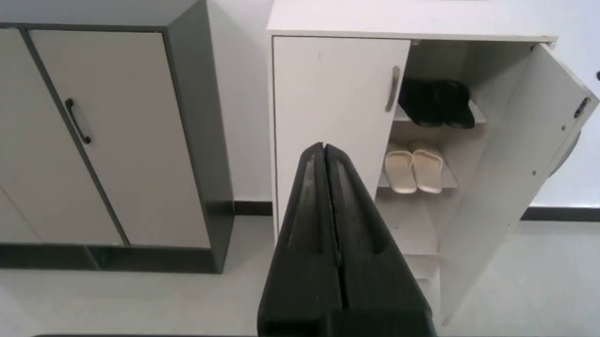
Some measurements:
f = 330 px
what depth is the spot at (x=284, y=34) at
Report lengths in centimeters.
54.6 centimeters or so.
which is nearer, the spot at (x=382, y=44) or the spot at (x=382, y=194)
The nearer one is the spot at (x=382, y=44).
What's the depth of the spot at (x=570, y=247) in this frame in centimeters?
Estimated at 112.8 centimeters.
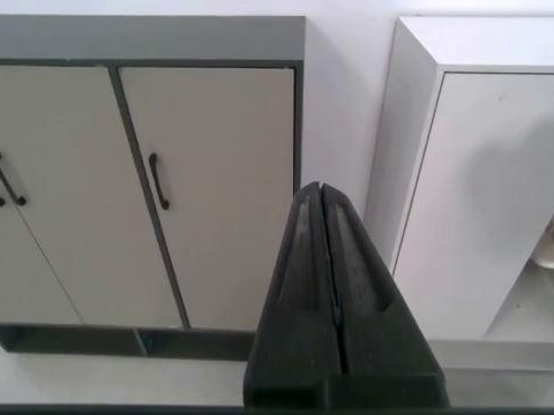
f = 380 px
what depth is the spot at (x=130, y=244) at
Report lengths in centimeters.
69.8 centimeters or so.
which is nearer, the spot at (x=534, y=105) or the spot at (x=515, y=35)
The nearer one is the spot at (x=534, y=105).
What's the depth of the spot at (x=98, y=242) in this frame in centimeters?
Estimated at 70.5 centimeters.
